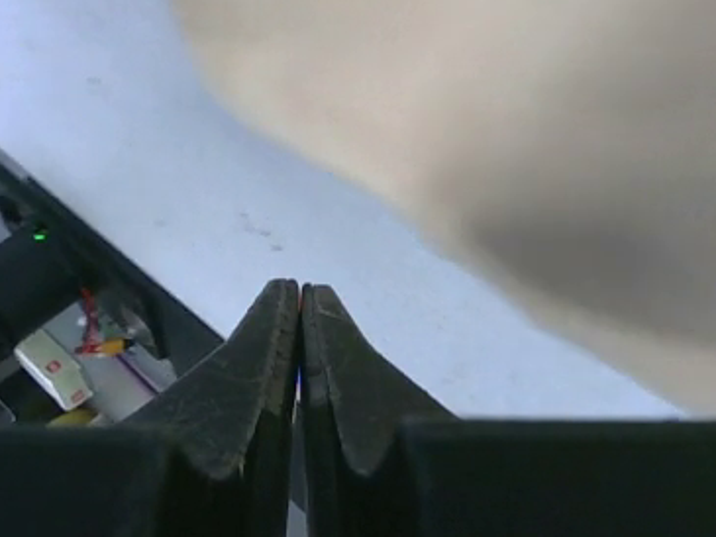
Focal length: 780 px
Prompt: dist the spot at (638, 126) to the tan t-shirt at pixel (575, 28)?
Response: 0.023 meters.

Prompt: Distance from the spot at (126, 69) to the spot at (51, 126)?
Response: 0.130 meters.

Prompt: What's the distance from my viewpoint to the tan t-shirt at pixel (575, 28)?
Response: 0.147 meters.

